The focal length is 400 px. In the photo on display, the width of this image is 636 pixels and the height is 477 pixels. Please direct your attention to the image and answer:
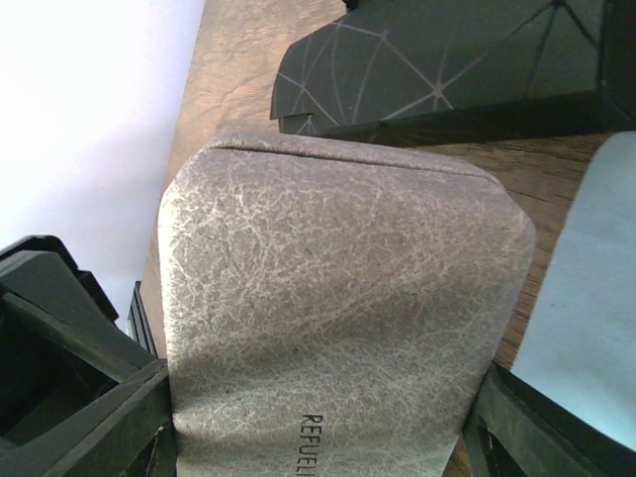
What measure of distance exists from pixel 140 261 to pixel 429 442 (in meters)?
0.670

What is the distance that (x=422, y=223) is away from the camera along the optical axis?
6.4cm

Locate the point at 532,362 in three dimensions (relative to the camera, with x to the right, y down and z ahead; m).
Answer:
(0.063, 0.037, 0.116)

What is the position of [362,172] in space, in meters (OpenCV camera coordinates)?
(0.008, -0.011, 0.069)

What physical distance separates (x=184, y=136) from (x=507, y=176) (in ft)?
1.560

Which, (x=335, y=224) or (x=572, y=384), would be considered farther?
(x=572, y=384)

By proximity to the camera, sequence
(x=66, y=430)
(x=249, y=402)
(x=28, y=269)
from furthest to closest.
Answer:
(x=28, y=269)
(x=249, y=402)
(x=66, y=430)

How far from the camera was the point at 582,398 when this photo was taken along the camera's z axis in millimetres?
104

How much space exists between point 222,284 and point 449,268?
3.9 centimetres

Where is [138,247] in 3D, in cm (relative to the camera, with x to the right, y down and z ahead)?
(-30.6, 1.5, 66.6)

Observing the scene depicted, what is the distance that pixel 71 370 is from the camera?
0.143 metres

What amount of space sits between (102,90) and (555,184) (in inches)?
24.85

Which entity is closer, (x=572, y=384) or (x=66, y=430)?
(x=66, y=430)

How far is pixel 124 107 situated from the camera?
59.4 cm

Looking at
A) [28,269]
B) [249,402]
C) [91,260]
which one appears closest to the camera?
[249,402]

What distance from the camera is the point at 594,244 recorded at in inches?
4.23

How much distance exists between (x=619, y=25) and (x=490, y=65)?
0.027m

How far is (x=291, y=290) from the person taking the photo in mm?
69

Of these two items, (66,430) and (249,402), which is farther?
(249,402)

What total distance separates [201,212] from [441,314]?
0.046 metres

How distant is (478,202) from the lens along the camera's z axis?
0.218 ft

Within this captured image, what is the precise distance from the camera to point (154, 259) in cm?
58.8

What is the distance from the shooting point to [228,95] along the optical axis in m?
0.396
